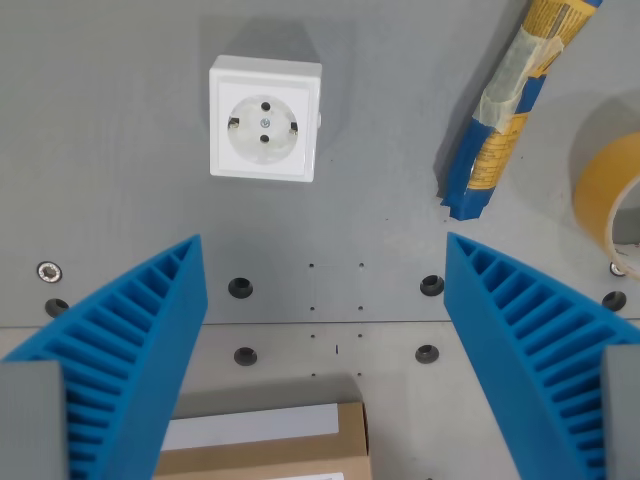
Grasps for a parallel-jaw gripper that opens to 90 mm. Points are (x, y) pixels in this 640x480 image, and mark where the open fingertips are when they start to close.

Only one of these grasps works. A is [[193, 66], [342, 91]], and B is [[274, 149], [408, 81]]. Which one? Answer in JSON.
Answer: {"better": "A", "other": "finger_hits_object"}

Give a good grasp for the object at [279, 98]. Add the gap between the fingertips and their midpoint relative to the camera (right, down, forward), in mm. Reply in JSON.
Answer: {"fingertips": [[197, 110], [336, 120]], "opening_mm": 83, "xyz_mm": [-32, -83, 367]}

